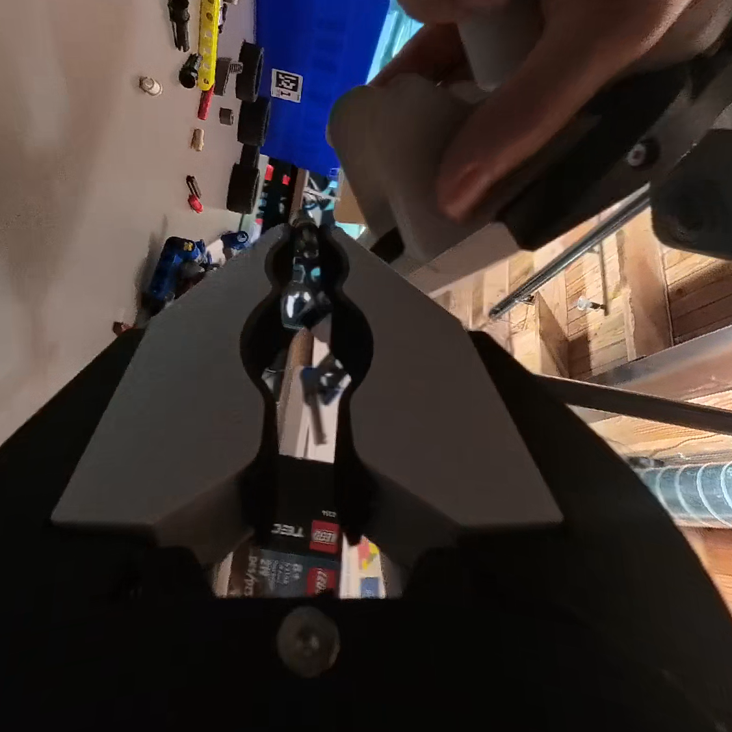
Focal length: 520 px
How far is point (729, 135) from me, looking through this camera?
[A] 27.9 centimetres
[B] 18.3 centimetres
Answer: [B]
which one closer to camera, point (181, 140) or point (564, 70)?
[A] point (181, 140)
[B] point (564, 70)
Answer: [B]
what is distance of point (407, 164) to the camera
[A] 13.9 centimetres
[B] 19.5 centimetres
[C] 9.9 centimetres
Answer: [A]
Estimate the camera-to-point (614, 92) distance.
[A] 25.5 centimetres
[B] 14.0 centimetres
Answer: [B]
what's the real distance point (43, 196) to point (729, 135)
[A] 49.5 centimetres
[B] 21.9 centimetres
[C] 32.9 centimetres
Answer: [B]
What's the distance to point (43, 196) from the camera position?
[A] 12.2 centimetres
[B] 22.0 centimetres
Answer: [A]
